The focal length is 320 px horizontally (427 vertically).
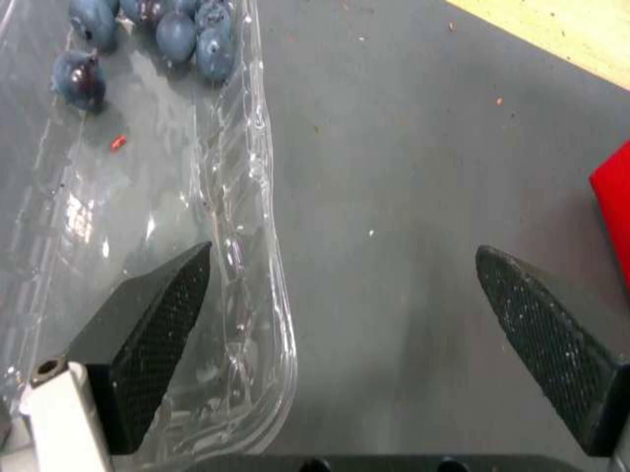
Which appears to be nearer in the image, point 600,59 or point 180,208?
point 180,208

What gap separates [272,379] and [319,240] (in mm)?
51

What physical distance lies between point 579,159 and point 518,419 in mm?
159

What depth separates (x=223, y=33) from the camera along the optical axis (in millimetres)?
169

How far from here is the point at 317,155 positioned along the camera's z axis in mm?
169

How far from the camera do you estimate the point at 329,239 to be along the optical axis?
14.7 centimetres

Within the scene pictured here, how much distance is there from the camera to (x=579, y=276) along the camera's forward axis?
0.544ft

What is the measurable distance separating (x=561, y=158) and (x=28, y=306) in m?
0.286

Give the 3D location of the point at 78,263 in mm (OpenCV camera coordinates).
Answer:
(-92, 8, 122)

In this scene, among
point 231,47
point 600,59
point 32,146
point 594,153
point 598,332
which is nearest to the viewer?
point 598,332

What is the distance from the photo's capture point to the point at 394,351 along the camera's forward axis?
0.130 m

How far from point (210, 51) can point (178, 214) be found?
0.071 metres

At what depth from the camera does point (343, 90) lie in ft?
0.646

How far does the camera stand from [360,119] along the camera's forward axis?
188 mm

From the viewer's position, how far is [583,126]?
232 mm

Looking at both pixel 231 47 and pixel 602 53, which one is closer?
pixel 231 47

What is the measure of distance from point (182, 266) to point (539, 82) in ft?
0.915

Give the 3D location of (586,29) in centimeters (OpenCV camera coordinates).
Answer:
(26.6, -15.4, 31.4)

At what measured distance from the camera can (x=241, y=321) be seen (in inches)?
4.91

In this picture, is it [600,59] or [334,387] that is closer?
[334,387]

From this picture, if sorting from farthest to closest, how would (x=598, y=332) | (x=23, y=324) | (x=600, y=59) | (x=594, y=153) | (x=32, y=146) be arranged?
(x=600, y=59), (x=594, y=153), (x=32, y=146), (x=23, y=324), (x=598, y=332)

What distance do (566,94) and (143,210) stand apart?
11.85 inches

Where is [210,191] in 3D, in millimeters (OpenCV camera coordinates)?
(-49, -16, 147)
